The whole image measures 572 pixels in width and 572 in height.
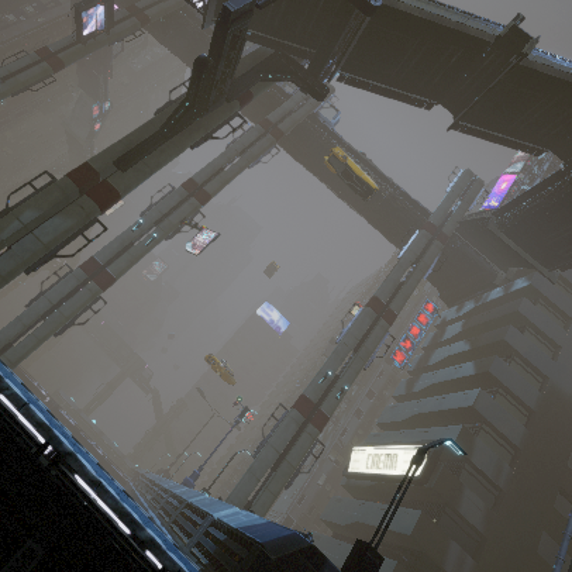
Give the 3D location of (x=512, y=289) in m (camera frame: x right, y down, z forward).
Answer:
(18.38, -0.04, 39.50)

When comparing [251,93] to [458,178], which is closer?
[251,93]

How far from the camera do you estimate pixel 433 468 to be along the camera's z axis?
30.4m

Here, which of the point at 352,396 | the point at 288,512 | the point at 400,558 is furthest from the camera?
the point at 352,396

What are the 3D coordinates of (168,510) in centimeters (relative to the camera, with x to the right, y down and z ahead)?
(-598, 1099, 2364)

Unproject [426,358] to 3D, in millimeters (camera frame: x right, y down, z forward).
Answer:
(12464, 6219, 43631)

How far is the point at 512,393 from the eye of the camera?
1326 inches

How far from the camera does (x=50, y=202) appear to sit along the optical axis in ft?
54.8

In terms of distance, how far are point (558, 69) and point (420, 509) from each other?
26.4m

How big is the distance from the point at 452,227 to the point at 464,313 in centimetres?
963

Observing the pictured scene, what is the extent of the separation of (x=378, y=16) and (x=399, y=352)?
31.7m

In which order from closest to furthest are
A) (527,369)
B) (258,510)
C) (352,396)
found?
(258,510)
(527,369)
(352,396)

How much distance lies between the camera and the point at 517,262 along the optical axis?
35.2m

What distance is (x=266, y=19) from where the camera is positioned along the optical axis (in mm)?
21356

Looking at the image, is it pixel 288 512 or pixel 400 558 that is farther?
pixel 288 512

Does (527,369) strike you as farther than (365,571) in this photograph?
Yes

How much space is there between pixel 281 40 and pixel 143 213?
14.4 meters

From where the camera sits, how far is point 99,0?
29.5 metres

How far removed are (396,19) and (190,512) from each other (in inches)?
924

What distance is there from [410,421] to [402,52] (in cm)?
2776

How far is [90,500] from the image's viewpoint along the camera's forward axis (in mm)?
5827

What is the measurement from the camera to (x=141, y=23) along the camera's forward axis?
34.7 m

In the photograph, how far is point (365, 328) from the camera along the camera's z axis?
32253 mm
